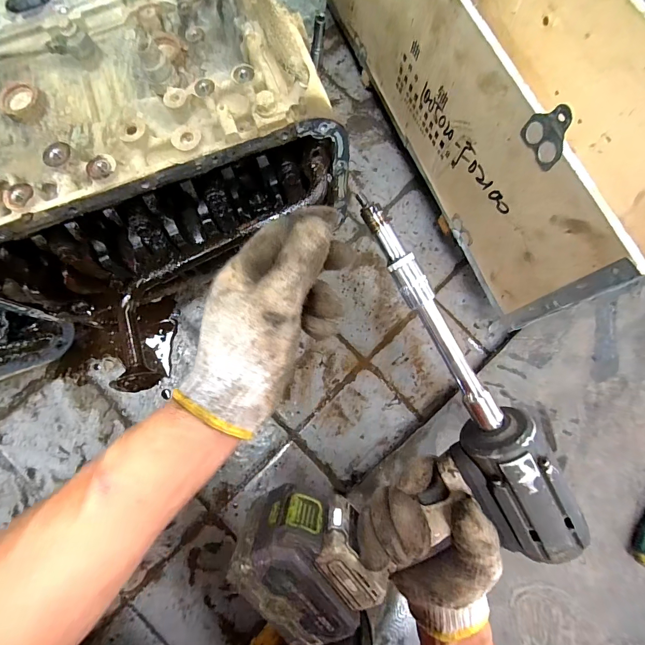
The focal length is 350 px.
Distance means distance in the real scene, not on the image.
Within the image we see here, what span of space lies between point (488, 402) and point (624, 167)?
39.3 centimetres

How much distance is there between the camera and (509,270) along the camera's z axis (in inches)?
17.02

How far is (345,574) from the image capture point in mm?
287

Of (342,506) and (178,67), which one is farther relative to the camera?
(178,67)

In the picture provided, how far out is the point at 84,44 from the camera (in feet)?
1.114

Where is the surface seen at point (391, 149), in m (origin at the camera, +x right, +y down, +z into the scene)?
(0.118, -0.296, 0.593)

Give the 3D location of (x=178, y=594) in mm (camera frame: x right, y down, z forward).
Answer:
(-198, 374, 476)

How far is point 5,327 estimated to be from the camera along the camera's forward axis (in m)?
0.469

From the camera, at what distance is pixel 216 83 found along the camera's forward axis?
28.8 cm

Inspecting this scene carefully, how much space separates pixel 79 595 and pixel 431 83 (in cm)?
58.9

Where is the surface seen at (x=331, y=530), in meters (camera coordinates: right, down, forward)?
(0.008, 0.178, 0.296)

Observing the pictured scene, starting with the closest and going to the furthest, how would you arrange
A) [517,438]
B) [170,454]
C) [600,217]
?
[170,454]
[517,438]
[600,217]

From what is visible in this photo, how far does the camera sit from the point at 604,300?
1.833 ft

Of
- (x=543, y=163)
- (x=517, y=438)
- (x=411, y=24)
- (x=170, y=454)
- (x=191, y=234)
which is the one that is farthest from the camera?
(x=411, y=24)

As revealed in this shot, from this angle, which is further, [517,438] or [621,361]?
[621,361]

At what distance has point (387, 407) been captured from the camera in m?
0.530

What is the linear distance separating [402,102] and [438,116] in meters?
0.094

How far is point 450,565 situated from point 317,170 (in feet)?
1.183

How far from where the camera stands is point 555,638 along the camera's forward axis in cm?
50.2

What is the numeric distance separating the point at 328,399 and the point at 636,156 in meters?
0.496

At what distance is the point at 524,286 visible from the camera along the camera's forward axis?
1.364 feet

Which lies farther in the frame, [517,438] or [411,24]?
[411,24]

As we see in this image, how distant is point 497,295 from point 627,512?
0.412 meters
